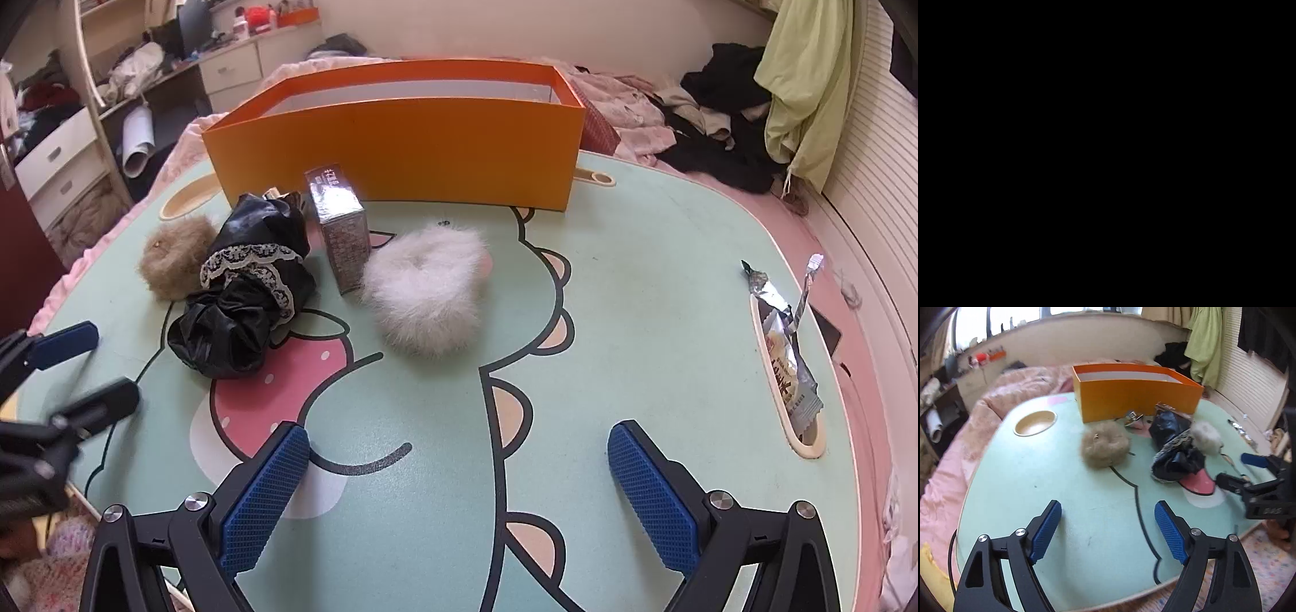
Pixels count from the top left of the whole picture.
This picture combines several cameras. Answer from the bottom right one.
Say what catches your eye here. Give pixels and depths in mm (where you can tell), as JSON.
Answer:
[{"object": "pink bed", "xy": [997, 401], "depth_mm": 365}, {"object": "mint-green table", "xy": [1066, 500], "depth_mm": 130}, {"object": "orange box", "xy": [1138, 396], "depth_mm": 196}, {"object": "brown fluffy scrunchie", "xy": [1104, 445], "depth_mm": 141}, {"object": "black lace-trimmed cloth", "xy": [1174, 445]}, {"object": "white fluffy scrunchie", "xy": [1205, 437], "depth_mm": 165}]

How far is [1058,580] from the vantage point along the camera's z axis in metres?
0.080

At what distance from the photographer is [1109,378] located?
0.899 feet

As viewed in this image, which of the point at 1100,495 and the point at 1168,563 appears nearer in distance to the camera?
the point at 1168,563

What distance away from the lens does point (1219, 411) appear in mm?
299

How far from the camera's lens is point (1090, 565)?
9.1 cm

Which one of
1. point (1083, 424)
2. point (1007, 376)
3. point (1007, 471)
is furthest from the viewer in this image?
point (1007, 376)

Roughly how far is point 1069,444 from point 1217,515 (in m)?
0.198

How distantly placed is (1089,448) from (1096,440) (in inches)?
0.41

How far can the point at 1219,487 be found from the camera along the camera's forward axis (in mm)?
140

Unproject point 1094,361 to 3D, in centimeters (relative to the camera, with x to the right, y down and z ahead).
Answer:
(-11.6, -87.2, 98.7)

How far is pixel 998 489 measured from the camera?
0.130 metres

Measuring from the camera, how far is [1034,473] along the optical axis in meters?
0.149

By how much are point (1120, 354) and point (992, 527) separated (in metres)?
1.458

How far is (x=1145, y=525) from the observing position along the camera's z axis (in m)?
0.115

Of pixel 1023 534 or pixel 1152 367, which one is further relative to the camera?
pixel 1152 367

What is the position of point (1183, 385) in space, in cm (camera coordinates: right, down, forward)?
(13.1, -13.5, 19.6)

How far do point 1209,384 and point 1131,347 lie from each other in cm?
76.2
